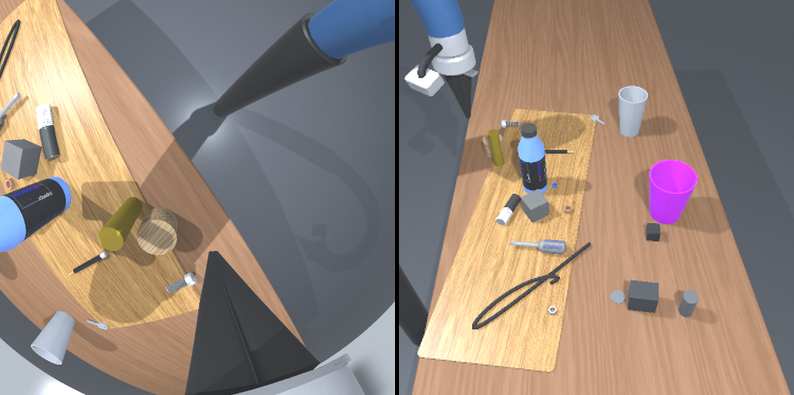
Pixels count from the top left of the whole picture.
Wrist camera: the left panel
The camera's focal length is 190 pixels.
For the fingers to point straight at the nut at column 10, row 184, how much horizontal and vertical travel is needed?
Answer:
0.291 metres left; 0.052 metres up
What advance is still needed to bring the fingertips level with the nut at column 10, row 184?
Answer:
~0.075 metres
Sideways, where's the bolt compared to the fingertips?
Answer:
0.025 metres left
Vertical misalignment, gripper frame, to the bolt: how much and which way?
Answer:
0.093 metres down
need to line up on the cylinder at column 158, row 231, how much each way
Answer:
0.051 metres left; 0.001 metres up
